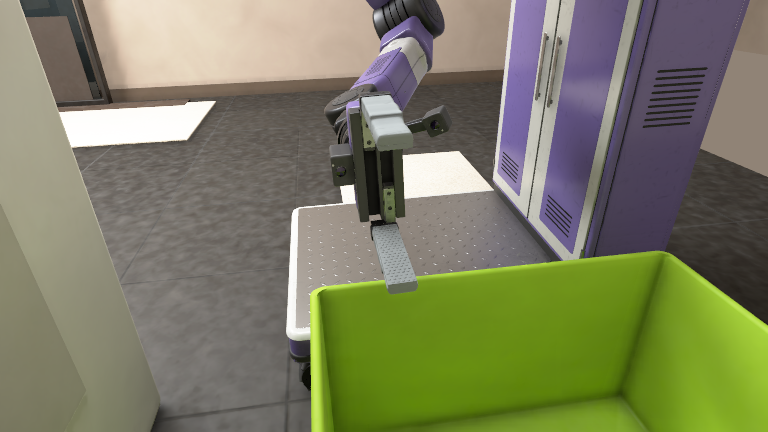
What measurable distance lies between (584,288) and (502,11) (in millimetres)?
3296

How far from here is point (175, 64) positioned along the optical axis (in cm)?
333.8

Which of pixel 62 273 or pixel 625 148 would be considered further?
pixel 625 148

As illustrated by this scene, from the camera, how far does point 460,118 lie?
277.8cm

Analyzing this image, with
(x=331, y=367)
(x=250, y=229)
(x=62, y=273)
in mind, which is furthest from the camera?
(x=250, y=229)

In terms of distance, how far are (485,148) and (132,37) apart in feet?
8.703

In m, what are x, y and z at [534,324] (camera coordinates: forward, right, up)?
(0.782, 0.260, -0.188)

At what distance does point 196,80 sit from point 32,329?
10.640ft

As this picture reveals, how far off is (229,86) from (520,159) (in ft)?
9.560

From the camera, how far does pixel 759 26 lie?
15.315ft

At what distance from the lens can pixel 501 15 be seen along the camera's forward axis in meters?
3.529

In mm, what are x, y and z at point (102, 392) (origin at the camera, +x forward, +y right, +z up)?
(697, -434, -272)

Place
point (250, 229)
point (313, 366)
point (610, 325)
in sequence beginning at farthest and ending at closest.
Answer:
1. point (250, 229)
2. point (610, 325)
3. point (313, 366)

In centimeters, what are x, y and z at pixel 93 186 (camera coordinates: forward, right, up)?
(195.4, -125.5, 12.7)

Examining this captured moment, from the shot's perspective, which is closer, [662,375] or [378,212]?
[378,212]

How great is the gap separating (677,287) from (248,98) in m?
3.202

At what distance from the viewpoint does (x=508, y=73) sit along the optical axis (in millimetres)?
1127

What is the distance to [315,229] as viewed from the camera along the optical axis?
1.162 metres

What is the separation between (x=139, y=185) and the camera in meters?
1.953

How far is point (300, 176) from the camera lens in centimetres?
200.4

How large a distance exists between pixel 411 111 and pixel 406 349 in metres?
2.372

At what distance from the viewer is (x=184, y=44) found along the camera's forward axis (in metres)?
3.287

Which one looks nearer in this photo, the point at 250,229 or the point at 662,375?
the point at 662,375
